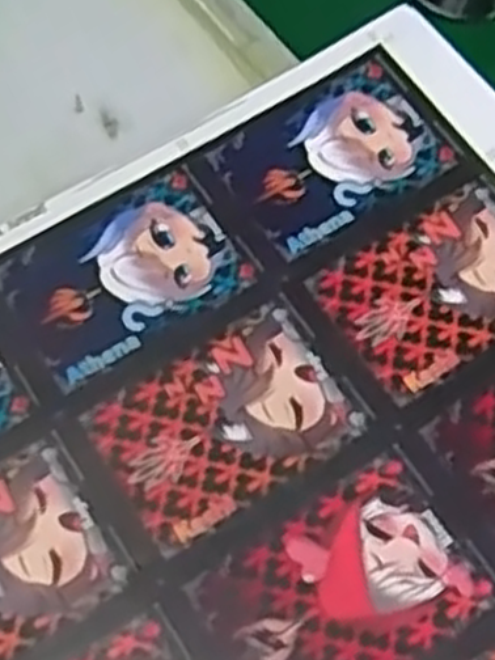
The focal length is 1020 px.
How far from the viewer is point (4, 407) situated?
0.35 metres

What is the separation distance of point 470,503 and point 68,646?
133 millimetres

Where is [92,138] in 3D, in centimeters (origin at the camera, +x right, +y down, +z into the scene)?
(-6.2, -7.7, 40.5)

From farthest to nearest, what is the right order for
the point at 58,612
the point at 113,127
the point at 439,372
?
1. the point at 113,127
2. the point at 439,372
3. the point at 58,612

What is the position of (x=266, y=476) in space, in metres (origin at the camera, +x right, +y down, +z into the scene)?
(0.006, 0.048, 0.339)

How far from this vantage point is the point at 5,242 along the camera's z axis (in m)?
0.38

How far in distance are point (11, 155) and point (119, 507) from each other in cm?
15.1

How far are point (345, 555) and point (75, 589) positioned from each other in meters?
0.09

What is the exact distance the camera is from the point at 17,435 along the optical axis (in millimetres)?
346

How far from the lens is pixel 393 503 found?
33.4cm

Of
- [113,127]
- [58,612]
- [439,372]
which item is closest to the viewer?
[58,612]

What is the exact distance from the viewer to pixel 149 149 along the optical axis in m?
0.39

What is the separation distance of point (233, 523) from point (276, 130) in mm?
155

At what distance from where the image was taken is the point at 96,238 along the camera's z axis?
0.38m

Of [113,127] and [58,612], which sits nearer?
[58,612]

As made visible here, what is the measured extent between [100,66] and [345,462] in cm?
19.7

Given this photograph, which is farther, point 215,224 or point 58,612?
point 215,224

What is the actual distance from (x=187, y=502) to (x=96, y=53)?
19.8cm

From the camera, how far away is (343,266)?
1.211ft

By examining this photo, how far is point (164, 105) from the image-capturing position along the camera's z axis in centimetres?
40.6

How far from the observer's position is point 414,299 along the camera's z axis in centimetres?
36.4

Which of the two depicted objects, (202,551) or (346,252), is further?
(346,252)

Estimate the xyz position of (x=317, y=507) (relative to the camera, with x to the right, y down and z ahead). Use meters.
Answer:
(0.023, 0.057, 0.333)
